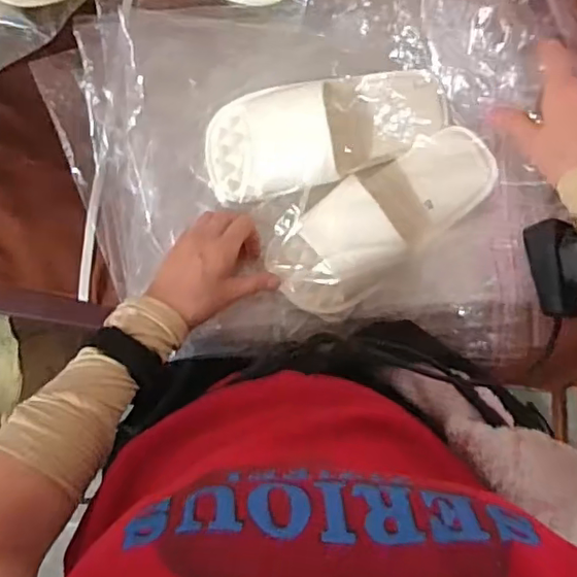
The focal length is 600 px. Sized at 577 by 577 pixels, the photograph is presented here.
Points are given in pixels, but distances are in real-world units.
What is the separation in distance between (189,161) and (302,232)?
132mm

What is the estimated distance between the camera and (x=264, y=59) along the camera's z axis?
1.854 feet

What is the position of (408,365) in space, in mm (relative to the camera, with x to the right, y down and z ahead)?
(99, 63, 496)

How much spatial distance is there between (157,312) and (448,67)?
36.0cm

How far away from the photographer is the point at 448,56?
0.572 meters

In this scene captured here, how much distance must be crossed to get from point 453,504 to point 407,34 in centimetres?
44.4

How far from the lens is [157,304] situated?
0.497 meters

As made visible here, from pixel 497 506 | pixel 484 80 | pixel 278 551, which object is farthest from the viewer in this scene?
pixel 484 80

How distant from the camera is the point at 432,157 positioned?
574mm

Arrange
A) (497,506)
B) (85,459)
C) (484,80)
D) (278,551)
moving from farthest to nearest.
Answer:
1. (484,80)
2. (85,459)
3. (497,506)
4. (278,551)

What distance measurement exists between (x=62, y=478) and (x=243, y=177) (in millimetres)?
306

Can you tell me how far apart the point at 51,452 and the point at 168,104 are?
1.069ft

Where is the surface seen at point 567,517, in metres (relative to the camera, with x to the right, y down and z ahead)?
(0.189, 0.155, 0.407)

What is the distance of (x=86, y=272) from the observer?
58.6 cm

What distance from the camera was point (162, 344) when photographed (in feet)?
1.572

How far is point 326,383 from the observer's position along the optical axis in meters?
0.429

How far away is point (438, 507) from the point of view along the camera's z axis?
289mm

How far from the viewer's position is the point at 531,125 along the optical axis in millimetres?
458

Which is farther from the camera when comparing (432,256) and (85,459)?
(432,256)

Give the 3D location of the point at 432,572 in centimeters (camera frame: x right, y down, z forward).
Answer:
(6.2, 12.3, 25.9)

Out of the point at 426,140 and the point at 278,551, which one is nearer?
the point at 278,551

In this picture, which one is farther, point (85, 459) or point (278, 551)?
point (85, 459)

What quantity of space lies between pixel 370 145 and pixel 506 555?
39.8 centimetres
